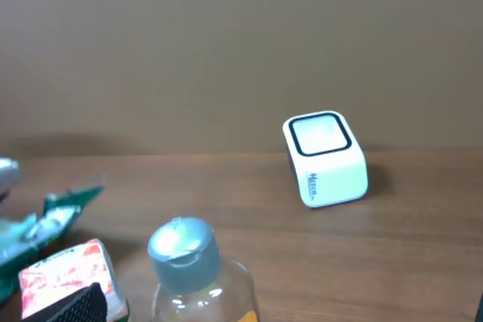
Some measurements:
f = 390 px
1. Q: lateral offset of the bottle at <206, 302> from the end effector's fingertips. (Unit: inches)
left by 1.6
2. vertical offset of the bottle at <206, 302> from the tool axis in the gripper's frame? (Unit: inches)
down by 2.6
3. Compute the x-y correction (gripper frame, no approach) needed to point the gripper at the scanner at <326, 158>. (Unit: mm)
right by 42 / down by 122
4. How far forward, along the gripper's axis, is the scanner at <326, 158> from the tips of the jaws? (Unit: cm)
37.7
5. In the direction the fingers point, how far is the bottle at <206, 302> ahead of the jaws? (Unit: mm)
68
